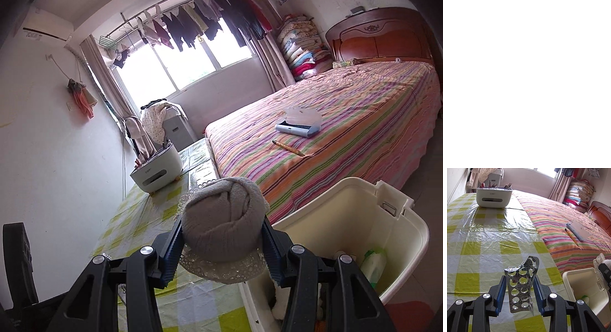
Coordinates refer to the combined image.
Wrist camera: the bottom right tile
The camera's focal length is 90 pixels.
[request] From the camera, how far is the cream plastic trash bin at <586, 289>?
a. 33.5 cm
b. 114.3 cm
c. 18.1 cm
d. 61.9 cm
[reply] a
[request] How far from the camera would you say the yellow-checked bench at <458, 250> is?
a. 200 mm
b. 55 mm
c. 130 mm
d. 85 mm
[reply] a
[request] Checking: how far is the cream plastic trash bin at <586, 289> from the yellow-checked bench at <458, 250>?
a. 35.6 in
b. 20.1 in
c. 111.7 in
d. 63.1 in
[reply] b
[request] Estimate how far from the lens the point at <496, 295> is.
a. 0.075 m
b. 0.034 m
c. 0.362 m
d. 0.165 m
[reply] a
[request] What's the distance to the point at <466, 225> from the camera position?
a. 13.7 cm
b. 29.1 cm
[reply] b
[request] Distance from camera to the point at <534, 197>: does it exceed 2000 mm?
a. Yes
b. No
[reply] b
